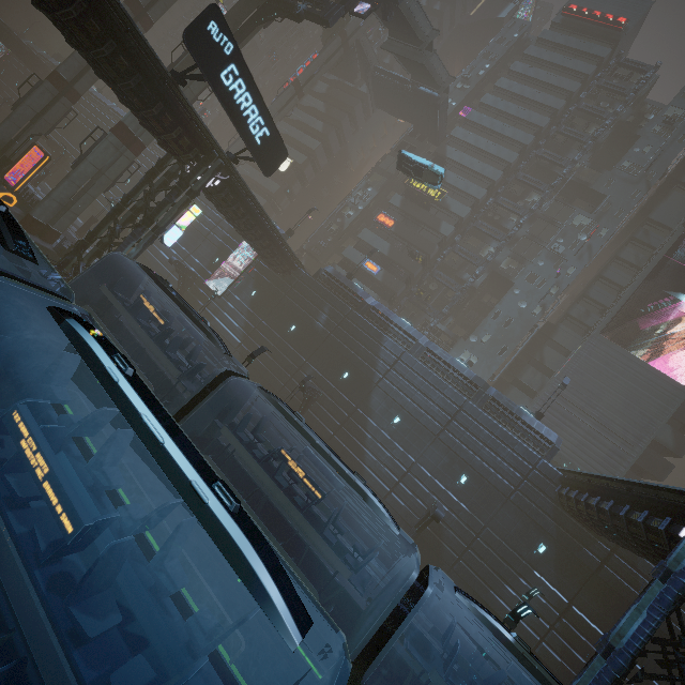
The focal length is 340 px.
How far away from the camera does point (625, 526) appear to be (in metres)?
14.5

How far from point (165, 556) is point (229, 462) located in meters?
7.73

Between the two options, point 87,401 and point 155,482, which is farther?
point 87,401

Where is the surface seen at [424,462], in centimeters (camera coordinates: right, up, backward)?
(604, -889, -2528)

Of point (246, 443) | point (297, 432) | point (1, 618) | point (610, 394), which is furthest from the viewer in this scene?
point (610, 394)

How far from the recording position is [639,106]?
45500 mm

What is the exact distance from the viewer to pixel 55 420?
20.7 ft

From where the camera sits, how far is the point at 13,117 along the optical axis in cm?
2750

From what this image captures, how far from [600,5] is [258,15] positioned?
47.8 meters

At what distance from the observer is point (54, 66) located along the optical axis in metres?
54.2

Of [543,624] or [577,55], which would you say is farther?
[577,55]

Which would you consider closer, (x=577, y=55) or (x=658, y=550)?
(x=658, y=550)

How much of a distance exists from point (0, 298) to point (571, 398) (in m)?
40.4

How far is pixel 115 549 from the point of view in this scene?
13.0 feet

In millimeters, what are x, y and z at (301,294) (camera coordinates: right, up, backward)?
(-3809, 4402, -31656)

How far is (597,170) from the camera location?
41.3 meters

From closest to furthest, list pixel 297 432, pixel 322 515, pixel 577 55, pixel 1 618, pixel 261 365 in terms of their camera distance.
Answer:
pixel 1 618 < pixel 322 515 < pixel 297 432 < pixel 261 365 < pixel 577 55

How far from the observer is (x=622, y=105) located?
135ft

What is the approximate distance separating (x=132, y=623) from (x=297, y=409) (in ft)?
78.8

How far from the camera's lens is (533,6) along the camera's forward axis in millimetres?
59031

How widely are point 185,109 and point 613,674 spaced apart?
2809 cm

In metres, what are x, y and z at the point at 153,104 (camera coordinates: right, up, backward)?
(-8.89, 11.20, -16.11)

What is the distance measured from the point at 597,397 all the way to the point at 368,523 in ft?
84.2
